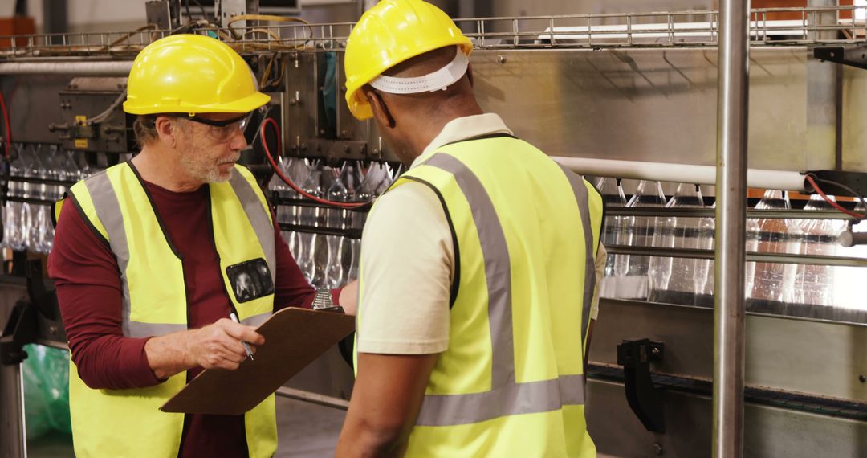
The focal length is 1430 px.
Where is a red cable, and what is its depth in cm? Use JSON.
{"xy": [290, 181], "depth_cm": 322.7}
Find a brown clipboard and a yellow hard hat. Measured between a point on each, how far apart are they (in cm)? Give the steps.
Brown clipboard: at (267, 362), depth: about 261.3 cm
Yellow hard hat: at (191, 79), depth: about 272.3 cm
Gap across the image: about 55.1 cm
Depth gap = 272.3 - 261.3 = 11.0 cm
Total distance = sqrt(gap across the image^2 + depth gap^2) = sqrt(55.1^2 + 11.0^2) = 56.2 cm
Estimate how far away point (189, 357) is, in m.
2.562
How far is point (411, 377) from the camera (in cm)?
209.5
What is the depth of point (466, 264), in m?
2.106
